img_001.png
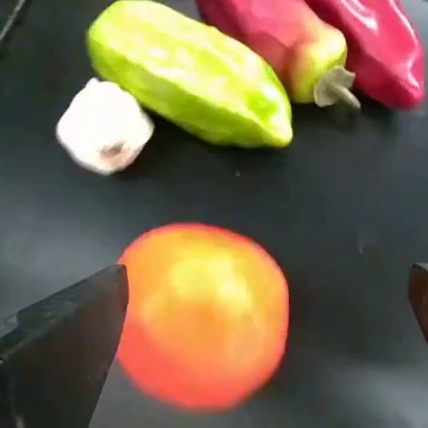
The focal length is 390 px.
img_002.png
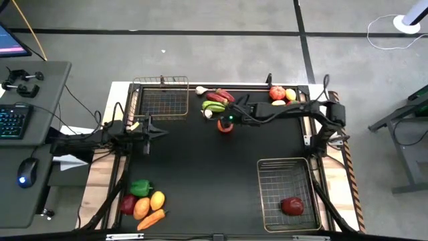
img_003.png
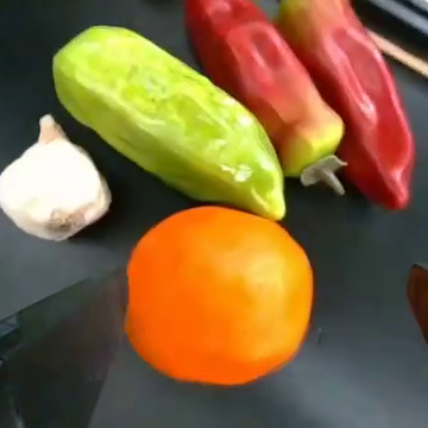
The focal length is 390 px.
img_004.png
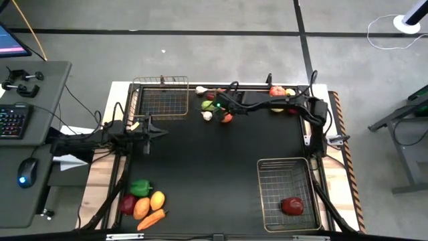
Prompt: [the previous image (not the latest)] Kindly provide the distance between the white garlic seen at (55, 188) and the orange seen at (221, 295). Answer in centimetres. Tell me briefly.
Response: Just about 8.9 centimeters.

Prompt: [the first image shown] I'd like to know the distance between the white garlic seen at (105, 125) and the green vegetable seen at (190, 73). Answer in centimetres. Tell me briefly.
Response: Just about 4.9 centimeters.

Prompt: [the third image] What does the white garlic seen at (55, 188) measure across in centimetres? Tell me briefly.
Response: Maybe 4.5 centimeters.

